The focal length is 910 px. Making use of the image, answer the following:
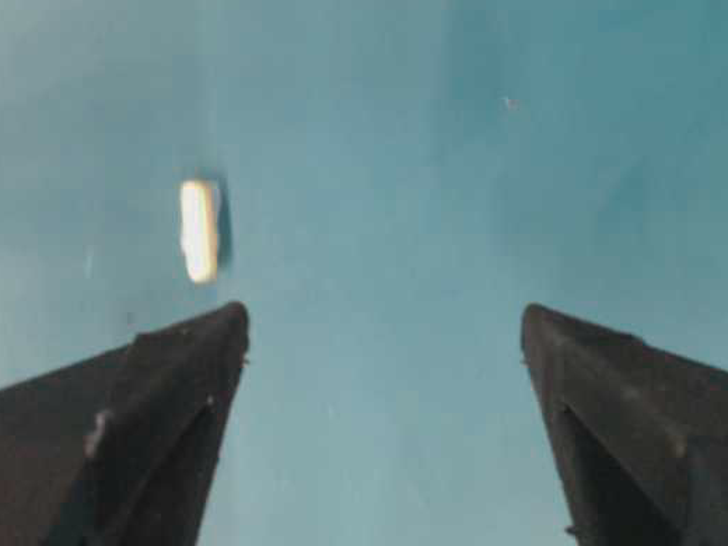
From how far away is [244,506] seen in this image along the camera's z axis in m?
0.241

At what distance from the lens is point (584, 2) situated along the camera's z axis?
0.226 m

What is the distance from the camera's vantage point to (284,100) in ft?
0.760

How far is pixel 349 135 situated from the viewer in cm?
23.1

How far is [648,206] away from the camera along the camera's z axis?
0.751ft

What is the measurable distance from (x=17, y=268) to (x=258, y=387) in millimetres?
70

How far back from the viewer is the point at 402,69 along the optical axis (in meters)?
0.229

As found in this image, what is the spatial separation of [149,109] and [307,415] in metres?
0.089

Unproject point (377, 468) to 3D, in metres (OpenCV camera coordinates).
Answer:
(0.004, 0.051, 0.239)

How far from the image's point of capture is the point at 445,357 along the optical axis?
0.771ft

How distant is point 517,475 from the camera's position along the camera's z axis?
236 millimetres

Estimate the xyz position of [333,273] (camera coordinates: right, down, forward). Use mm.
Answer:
(-8, 0, 235)

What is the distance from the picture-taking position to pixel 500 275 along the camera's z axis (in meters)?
0.232

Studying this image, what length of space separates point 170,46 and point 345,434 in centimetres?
10.9

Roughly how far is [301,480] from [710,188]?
129mm

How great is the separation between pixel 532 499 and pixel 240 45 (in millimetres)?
139

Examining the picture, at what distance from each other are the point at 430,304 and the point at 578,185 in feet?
0.157

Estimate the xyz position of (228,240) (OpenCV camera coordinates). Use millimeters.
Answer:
(-35, -8, 235)
